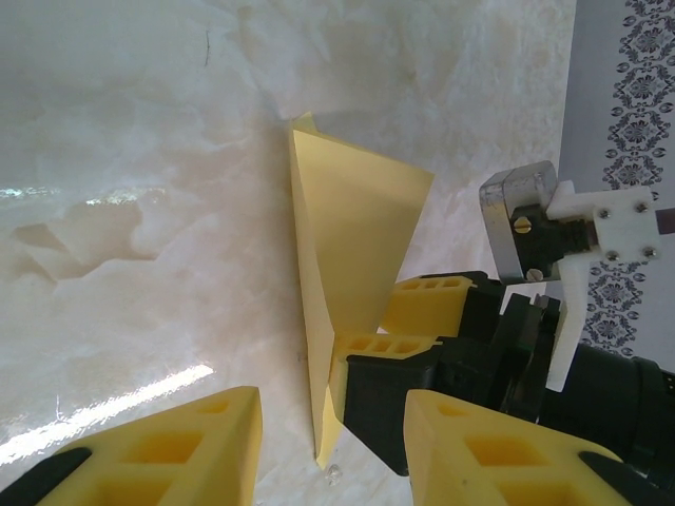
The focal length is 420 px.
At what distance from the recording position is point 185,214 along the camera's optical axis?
170 millimetres

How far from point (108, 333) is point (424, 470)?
0.13 meters

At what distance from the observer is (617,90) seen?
1.931 feet

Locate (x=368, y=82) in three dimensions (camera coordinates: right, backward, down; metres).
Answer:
(0.022, -0.243, -0.102)

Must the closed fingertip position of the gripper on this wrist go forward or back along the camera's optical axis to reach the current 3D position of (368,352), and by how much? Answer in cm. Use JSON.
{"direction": "forward", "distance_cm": 6.7}

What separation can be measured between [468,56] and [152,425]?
1.146 feet

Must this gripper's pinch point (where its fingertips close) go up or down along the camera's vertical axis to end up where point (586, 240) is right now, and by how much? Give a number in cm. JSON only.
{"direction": "up", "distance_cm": 4.0}

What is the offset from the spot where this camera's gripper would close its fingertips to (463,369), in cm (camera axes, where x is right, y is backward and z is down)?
(4.5, -4.8, 0.4)

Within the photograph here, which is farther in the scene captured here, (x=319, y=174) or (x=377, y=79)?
(x=377, y=79)

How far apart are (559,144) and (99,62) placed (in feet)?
1.87

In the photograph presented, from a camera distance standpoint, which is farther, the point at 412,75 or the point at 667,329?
the point at 667,329

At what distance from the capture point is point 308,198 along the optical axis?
20.4 centimetres

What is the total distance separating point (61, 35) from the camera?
13.0 centimetres

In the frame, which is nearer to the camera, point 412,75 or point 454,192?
point 412,75

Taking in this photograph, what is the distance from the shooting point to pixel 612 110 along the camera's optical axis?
0.60 m

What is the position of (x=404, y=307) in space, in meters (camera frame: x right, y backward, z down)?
(0.039, -0.223, 0.027)

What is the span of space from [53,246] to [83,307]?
0.02m

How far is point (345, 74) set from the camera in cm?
22.7

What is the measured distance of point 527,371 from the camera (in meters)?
0.15

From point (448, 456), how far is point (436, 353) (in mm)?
89

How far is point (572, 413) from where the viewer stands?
144 mm

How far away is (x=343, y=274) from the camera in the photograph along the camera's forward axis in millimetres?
215

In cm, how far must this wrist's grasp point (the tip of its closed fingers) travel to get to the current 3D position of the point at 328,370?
8.0

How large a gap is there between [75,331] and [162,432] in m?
0.10

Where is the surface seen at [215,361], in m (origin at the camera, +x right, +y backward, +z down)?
(-0.053, -0.192, 0.048)

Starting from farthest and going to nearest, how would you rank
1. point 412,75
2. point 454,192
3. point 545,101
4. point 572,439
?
1. point 545,101
2. point 454,192
3. point 412,75
4. point 572,439

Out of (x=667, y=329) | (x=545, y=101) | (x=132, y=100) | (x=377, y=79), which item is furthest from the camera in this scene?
(x=667, y=329)
